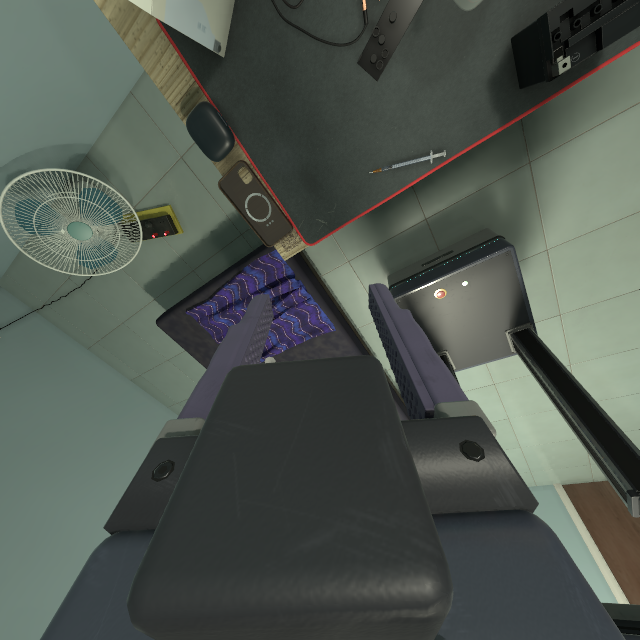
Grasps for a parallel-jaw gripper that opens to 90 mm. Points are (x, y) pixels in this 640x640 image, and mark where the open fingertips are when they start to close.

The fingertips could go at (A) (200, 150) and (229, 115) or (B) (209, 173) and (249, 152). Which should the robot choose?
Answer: A

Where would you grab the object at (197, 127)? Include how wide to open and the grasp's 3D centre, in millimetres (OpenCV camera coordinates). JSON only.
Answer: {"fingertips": [[192, 107], [234, 156]], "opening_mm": 89, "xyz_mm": [-179, -315, 429]}

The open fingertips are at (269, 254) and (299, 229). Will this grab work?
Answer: No

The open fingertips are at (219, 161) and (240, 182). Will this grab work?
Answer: No

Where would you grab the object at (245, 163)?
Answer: [[242, 220], [274, 192]]

